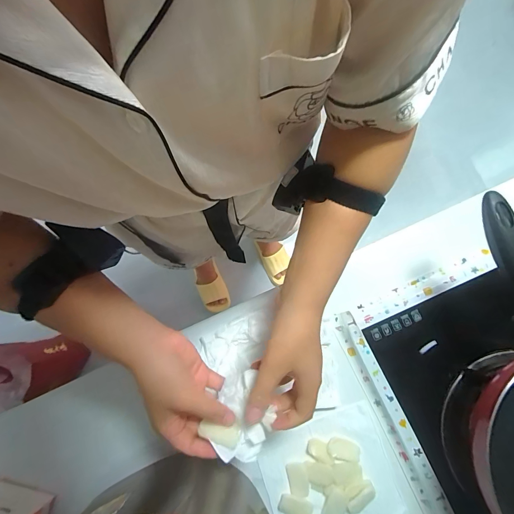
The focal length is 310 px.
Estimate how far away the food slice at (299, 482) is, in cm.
43.5
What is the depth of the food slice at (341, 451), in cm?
43.2
